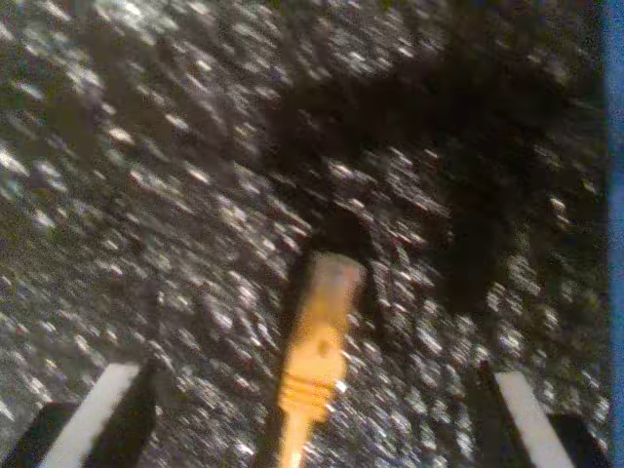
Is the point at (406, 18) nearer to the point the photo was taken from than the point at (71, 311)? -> yes
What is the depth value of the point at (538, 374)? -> 6.4 in
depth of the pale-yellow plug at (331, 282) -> 5.4 in
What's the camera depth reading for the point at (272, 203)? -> 5.4 in
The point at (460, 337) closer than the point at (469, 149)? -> no
